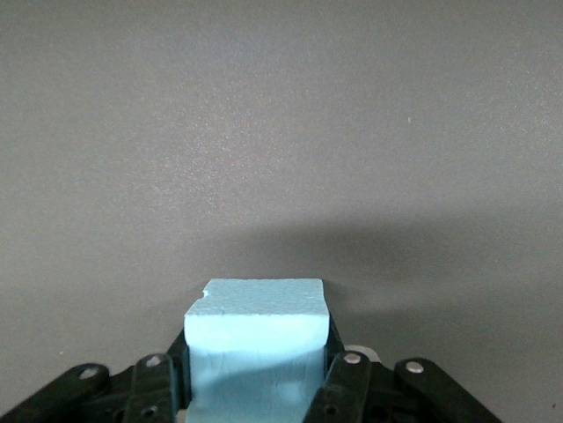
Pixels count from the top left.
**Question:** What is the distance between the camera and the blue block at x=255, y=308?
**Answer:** 133 millimetres.

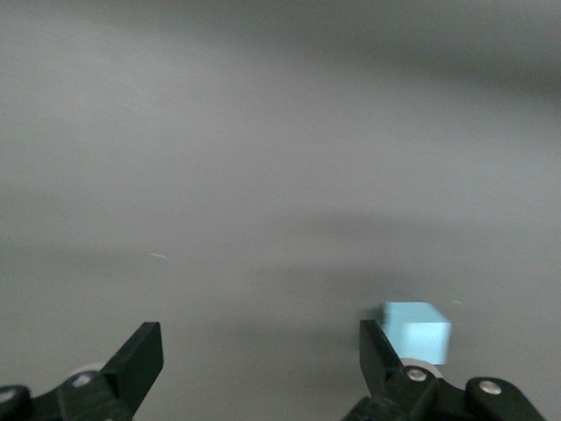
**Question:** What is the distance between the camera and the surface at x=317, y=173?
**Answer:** 443 millimetres.

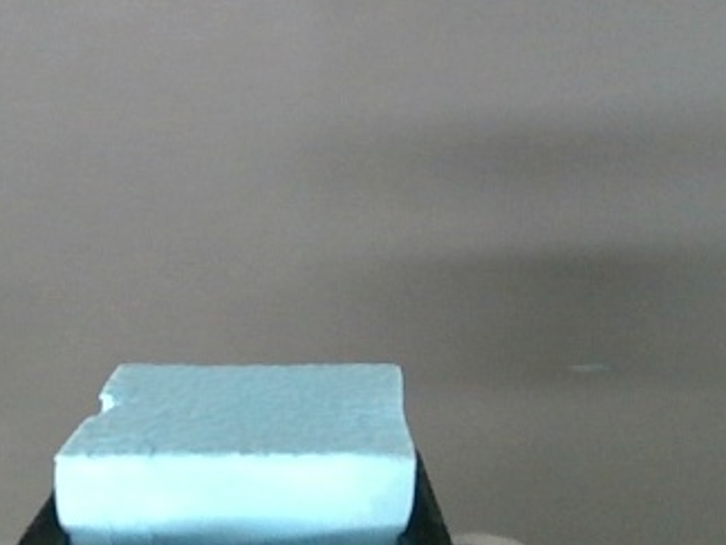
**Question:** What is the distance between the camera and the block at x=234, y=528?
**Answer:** 132 millimetres.

